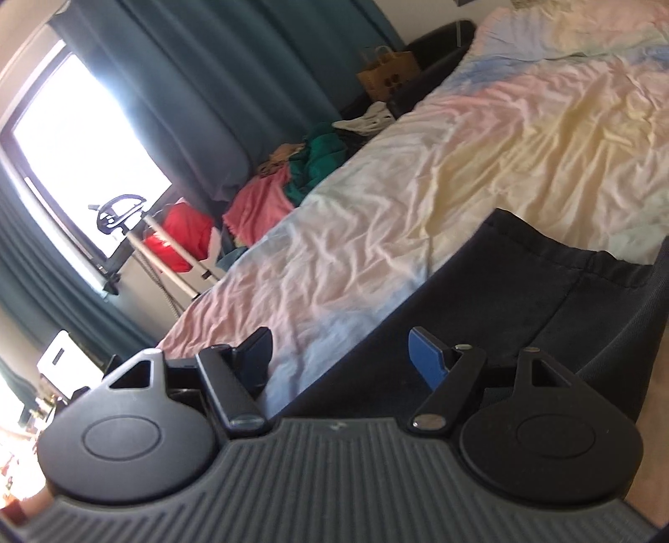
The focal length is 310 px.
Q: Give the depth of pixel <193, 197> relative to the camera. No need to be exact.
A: 1.4 metres
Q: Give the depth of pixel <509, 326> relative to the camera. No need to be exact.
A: 0.2 metres
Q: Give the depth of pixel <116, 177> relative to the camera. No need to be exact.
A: 1.4 metres
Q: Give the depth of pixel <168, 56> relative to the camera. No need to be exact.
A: 1.2 metres
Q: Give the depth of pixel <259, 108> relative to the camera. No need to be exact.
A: 1.5 metres
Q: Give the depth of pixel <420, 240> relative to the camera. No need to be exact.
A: 0.4 metres
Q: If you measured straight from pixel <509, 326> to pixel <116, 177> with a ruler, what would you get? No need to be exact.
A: 2.0 metres
